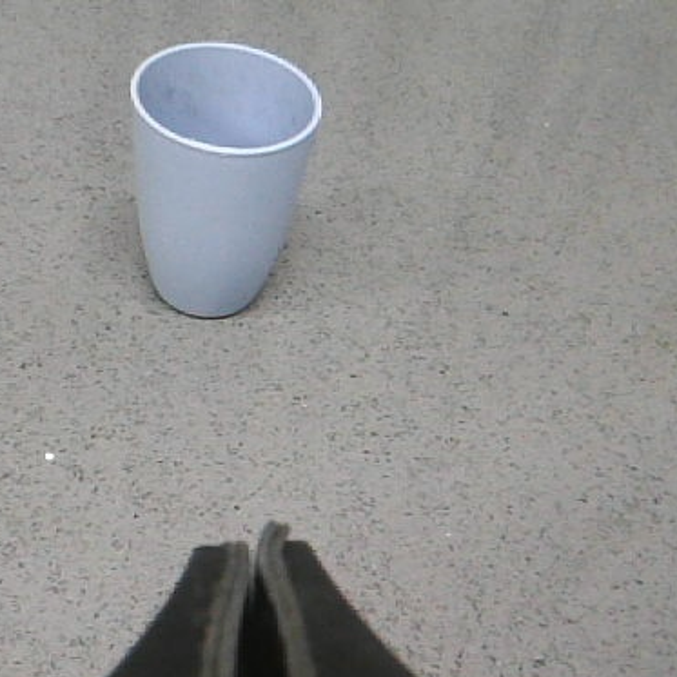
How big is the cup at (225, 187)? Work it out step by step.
Real size ≈ 11.9 cm
Opposite edges: (225, 44), (225, 314)
Size in pixels = 314 - 44 = 270 px
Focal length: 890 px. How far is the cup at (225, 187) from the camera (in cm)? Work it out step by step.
Depth = focal length · real size / size in pixels = 890 · 11.9 / 270 = 39.2 cm
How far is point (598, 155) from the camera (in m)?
0.558
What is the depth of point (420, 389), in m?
0.416
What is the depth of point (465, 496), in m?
0.380
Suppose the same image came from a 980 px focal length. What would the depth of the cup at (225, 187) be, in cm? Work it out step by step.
Depth = focal length · real size / size in pixels = 980 · 11.9 / 270 = 43.2 cm
